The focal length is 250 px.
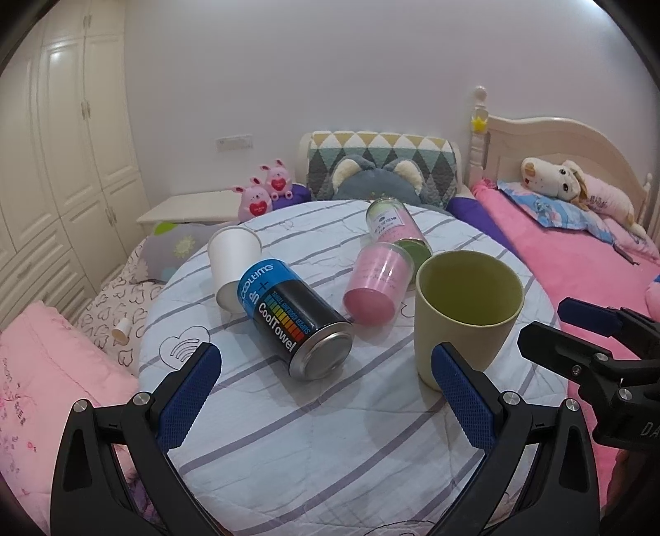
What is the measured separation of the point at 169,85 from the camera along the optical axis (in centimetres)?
105.1

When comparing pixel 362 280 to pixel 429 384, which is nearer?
pixel 429 384

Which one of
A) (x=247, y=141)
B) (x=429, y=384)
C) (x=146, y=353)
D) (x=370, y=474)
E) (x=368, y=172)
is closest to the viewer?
(x=370, y=474)

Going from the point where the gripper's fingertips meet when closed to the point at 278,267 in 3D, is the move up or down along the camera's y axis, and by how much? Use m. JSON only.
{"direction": "up", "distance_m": 0.038}

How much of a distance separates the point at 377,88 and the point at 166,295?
119.5cm

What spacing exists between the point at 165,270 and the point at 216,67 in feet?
3.734

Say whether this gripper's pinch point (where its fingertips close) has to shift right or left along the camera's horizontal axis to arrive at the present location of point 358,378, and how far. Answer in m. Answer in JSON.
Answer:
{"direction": "right", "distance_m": 0.029}

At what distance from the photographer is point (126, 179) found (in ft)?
4.454

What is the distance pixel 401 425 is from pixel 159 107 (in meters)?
1.930

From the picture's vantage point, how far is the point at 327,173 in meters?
1.045

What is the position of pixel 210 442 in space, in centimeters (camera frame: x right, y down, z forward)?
(-9.1, 13.6, 15.4)

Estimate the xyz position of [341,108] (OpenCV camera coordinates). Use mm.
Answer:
(80, -788, 1048)

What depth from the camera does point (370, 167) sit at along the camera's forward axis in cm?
93.1

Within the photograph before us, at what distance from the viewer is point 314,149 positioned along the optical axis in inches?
41.25

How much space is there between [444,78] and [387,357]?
1.250 metres

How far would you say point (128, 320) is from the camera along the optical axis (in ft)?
2.627

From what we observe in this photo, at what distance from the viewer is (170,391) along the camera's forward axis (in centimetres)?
6.8

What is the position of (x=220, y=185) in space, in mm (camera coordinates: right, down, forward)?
(-651, -538, 1440)

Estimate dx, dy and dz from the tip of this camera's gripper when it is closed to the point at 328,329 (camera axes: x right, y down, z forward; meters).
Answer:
(0.003, 0.007, 0.051)

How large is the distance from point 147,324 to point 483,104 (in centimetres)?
139.5

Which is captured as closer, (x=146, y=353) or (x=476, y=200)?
(x=146, y=353)

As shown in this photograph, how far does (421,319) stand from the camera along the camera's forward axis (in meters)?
0.153

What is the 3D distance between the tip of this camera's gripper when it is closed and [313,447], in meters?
0.100

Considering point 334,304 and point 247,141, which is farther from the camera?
point 247,141

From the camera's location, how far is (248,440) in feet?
0.521

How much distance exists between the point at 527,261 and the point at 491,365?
23.52 inches

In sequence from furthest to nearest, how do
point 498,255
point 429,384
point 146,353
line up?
point 498,255 → point 146,353 → point 429,384
